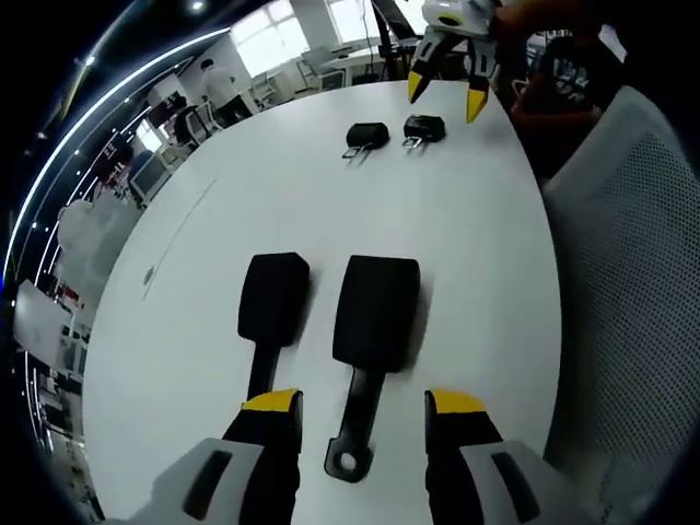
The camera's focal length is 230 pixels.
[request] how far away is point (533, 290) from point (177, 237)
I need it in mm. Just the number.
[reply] 497
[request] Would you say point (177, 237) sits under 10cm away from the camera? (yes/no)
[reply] No
